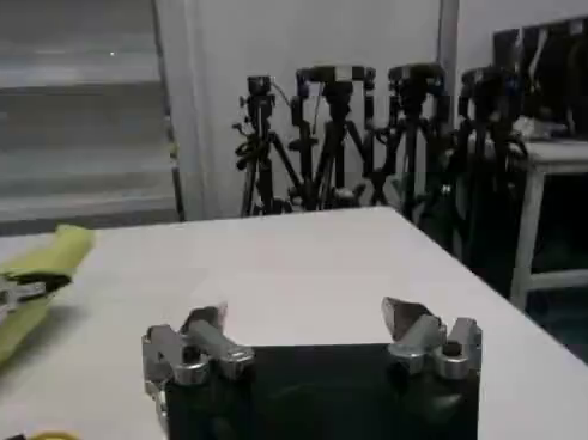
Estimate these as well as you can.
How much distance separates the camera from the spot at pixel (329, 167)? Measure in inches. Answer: 54.3 in
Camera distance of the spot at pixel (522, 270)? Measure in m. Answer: 1.483 m
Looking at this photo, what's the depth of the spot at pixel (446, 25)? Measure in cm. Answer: 171.3 cm
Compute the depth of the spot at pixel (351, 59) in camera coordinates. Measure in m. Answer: 1.694 m
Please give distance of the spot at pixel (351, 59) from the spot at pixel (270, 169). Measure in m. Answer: 0.803 m
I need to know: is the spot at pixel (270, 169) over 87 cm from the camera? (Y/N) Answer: Y
